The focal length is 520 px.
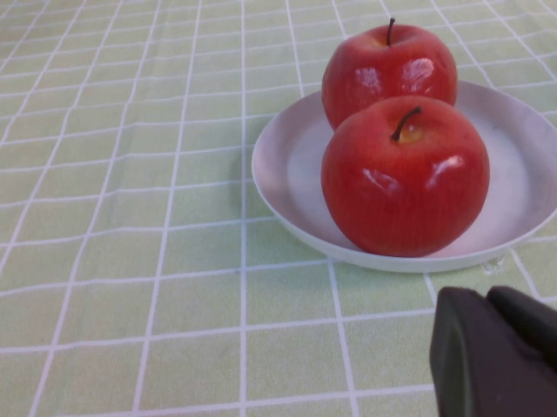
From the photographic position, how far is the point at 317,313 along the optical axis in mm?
259

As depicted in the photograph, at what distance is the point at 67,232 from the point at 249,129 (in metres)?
0.147

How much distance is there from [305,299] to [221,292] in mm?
45

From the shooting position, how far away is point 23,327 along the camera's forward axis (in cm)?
27.4

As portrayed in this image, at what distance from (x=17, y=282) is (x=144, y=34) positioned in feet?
1.082

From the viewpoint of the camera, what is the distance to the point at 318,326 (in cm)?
25.4

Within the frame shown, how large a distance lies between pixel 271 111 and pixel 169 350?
0.214 metres

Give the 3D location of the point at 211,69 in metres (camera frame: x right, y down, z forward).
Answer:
(-0.056, -0.130, 0.468)

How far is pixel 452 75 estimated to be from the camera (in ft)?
0.979

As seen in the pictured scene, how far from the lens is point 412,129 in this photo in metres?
0.243

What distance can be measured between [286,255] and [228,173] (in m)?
0.088

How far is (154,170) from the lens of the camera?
36.4 cm

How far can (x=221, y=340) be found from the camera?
0.254 meters

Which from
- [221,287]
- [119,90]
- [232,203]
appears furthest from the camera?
[119,90]

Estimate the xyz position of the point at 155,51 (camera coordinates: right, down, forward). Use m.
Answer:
(-0.115, -0.158, 0.507)

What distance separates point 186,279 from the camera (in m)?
0.286

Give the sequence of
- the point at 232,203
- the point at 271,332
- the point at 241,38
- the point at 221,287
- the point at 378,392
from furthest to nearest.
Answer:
the point at 241,38 > the point at 232,203 > the point at 221,287 > the point at 271,332 > the point at 378,392

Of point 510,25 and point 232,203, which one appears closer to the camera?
point 232,203

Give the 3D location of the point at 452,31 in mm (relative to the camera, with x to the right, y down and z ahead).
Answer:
(156, -162, 466)

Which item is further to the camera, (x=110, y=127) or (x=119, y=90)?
(x=119, y=90)

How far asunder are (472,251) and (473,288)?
0.077 feet

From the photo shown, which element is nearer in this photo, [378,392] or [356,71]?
[378,392]

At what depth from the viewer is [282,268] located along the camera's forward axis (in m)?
0.284
